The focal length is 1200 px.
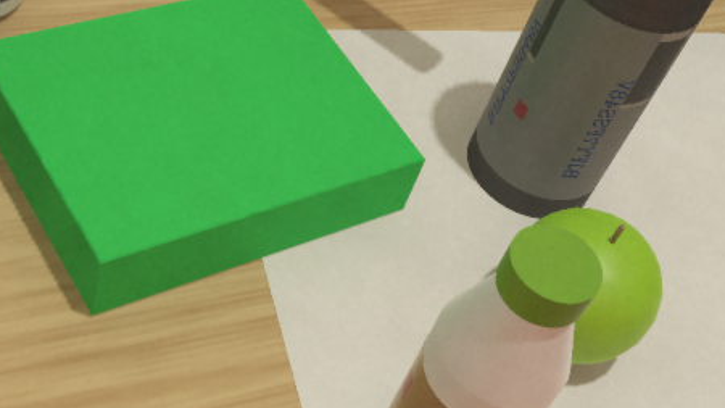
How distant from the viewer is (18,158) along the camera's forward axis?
0.509 meters

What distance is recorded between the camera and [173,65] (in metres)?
0.539

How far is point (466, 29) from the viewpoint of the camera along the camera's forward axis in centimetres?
67.0

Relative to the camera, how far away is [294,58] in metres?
0.562

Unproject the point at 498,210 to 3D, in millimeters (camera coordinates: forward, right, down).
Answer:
(587, 66, 3)

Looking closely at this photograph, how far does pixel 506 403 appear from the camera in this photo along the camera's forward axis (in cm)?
38.2

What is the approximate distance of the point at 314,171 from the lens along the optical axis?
520 millimetres

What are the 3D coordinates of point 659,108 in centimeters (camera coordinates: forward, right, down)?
(66.9, 16.4, -5.2)

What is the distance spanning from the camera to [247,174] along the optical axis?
0.508 meters

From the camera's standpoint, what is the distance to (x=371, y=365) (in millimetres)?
508

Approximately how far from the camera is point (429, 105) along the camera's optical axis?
62.2cm
